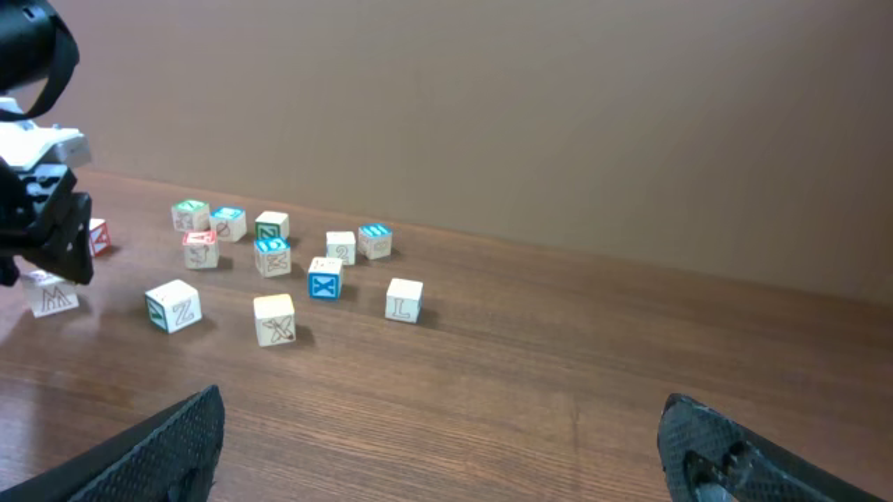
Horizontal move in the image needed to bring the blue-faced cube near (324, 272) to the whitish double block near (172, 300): left.
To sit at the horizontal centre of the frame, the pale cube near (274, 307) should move right.
